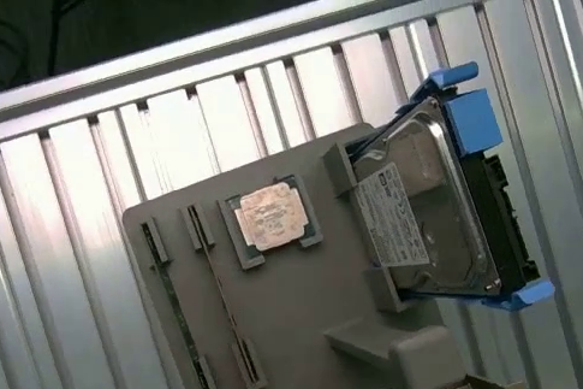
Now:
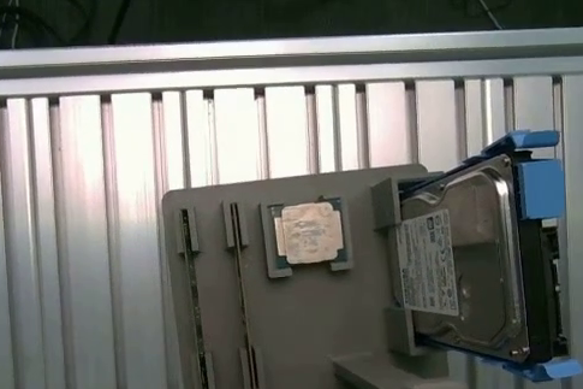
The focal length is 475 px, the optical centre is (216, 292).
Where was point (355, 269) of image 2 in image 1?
[325, 240]
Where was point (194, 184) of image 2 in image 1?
[149, 197]
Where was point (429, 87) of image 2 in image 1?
[356, 45]
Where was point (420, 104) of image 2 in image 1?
[350, 64]
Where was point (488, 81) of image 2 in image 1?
[412, 25]
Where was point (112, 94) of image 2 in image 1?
[49, 129]
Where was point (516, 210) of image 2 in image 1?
[454, 148]
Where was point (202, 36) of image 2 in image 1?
[138, 46]
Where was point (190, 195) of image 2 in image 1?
[148, 208]
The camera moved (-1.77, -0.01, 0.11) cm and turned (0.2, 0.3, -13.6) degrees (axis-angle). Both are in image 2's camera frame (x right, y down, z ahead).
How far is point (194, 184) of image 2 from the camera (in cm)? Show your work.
Same point in image 1: (149, 197)
Lens distortion: small
Corrected for the turn = (149, 197) rotated by (-0.2, -0.3, 13.6) degrees = (171, 185)
Disparity in x = 171 − 194 = -23 px
Pixels from centre = 171 − 216 = -45 px
Depth = (focal length × move right − pixels from centre × move ahead) / disparity = (475 × (-1.77) − (-45) × 0.11) / (-23) = (-840.75 − (-4.95)) / (-23) = -835.8 / (-23) = 36.3 cm
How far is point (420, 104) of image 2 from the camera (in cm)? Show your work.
Same point in image 1: (350, 64)
Lens distortion: small
Corrected for the turn = (350, 64) rotated by (-0.2, -0.3, 13.6) degrees = (397, 104)
Disparity in x = 397 − 420 = -23 px
Pixels from centre = 397 − 216 = 181 px
Depth = (focal length × move right − pixels from centre × move ahead) / disparity = (475 × (-1.77) − 181 × 0.11) / (-23) = (-840.75 − 19.91) / (-23) = -860.66 / (-23) = 37.4 cm
